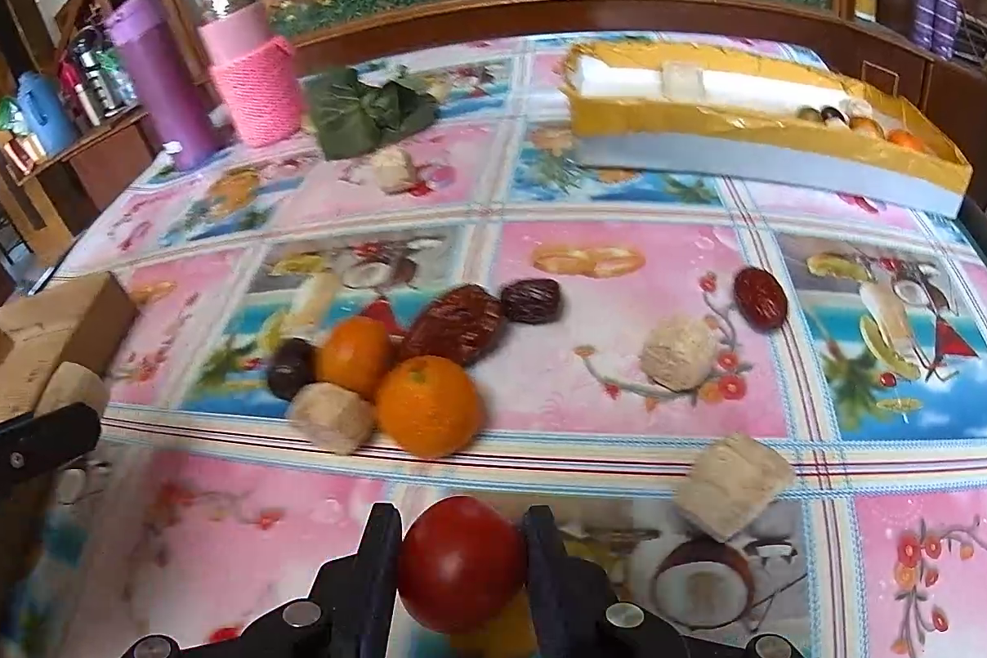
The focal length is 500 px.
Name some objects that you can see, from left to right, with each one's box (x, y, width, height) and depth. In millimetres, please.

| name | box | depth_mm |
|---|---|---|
| dark purple fruit | [266, 338, 51, 64] | 198 |
| beige dried chunk | [288, 383, 87, 72] | 170 |
| dark green cloth bundle | [305, 68, 134, 91] | 353 |
| beige dried chunk | [365, 145, 53, 50] | 286 |
| red date | [400, 284, 103, 81] | 190 |
| dark purple fruit | [501, 279, 61, 46] | 198 |
| yellow and white box | [562, 42, 409, 175] | 227 |
| beige dried chunk | [639, 316, 79, 76] | 161 |
| beige dried chunk | [673, 433, 121, 110] | 122 |
| red date | [733, 266, 55, 66] | 175 |

